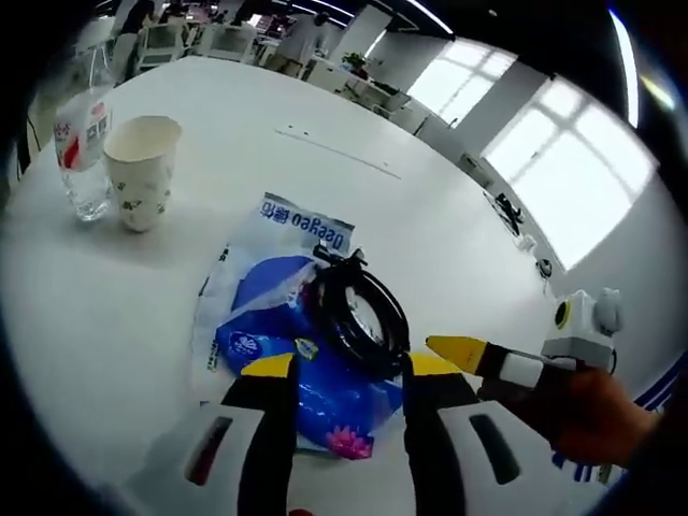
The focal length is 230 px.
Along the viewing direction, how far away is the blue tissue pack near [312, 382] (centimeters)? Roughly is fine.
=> 13 cm
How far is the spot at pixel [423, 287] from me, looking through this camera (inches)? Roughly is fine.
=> 11 in
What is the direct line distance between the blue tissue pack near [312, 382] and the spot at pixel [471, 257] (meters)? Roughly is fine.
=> 0.44 m
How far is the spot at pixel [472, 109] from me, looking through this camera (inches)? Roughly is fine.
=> 95 in
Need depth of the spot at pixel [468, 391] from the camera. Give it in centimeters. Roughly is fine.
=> 7 cm
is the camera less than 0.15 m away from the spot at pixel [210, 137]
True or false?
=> False
